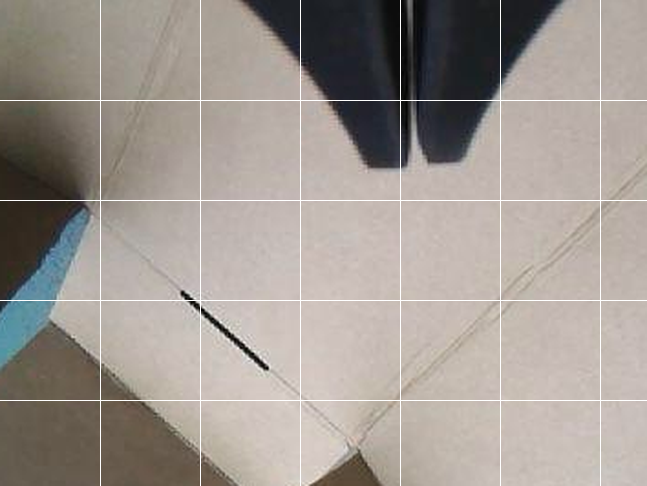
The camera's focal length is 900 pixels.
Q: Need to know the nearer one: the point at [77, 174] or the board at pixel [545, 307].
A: It's the board at pixel [545, 307].
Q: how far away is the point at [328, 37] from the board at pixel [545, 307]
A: About 11.5 inches.
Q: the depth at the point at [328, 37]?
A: About 3.4 inches from the camera.
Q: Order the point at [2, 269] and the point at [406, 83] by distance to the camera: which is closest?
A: The point at [406, 83] is closer.
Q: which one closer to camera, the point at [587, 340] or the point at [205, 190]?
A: The point at [587, 340].
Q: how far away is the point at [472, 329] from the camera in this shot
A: Somewhere near 15.3 inches.
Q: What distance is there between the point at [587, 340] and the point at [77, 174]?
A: It's about 10.2 inches.
